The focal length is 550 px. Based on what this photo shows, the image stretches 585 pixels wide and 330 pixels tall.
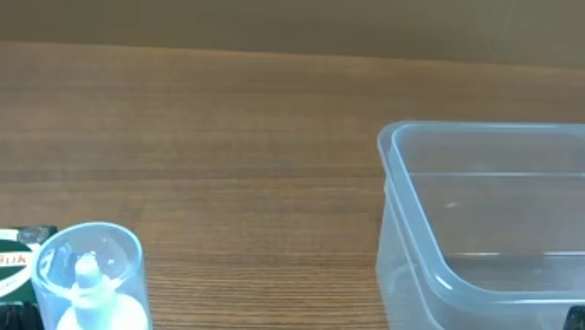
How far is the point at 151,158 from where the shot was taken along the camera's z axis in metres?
0.432

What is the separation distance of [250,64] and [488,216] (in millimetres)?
322

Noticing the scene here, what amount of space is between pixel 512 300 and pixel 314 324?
4.86 inches

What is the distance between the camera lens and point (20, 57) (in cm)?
56.5

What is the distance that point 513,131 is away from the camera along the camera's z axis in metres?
0.310

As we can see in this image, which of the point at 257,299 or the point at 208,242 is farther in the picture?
the point at 208,242

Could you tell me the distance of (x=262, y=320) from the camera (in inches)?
12.17

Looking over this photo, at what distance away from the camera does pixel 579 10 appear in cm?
59.6

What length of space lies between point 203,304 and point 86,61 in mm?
355

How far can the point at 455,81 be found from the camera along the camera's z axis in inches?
22.97

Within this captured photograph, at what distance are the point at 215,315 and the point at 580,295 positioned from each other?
0.609 feet

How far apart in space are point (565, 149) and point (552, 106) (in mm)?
254

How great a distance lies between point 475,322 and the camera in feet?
0.745

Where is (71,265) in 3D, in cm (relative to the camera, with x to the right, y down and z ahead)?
(-6.4, 2.9, 16.0)

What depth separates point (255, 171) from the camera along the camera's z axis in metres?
0.426

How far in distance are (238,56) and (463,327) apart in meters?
0.436

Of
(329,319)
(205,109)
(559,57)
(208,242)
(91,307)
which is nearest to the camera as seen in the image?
(91,307)

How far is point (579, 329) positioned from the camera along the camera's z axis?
89 millimetres

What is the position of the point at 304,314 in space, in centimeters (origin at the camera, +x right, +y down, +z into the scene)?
(0.7, 8.5, 31.4)

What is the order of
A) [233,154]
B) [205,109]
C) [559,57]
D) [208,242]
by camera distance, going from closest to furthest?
[208,242]
[233,154]
[205,109]
[559,57]

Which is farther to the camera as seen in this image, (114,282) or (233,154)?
(233,154)

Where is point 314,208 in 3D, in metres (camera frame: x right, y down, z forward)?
(0.016, 0.031, 0.393)
